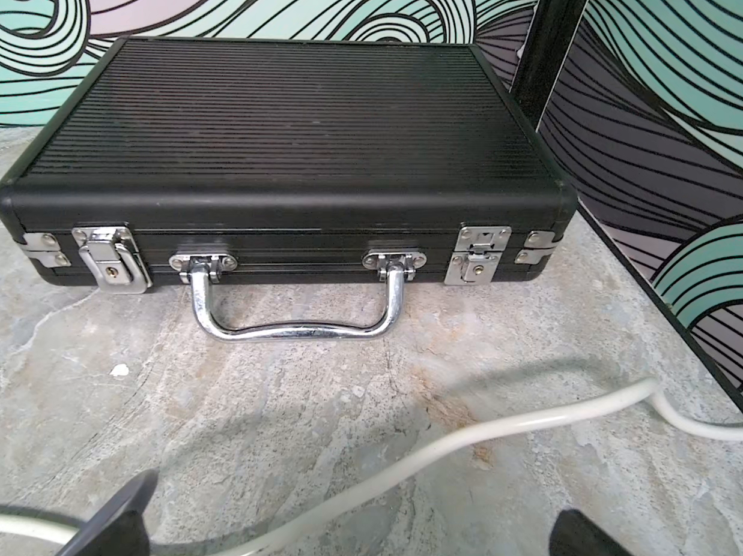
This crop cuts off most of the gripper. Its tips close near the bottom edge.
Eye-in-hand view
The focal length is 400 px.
**Work out how much the end effector should move sideways and vertically to point at the shut black case at <285, 135>. Use cm. Round it.**
left 4, then up 6

**The shut black case at <285, 135> — how far ahead of the fingertips along the approach axis, in cm? Round it. Just the number.**
20

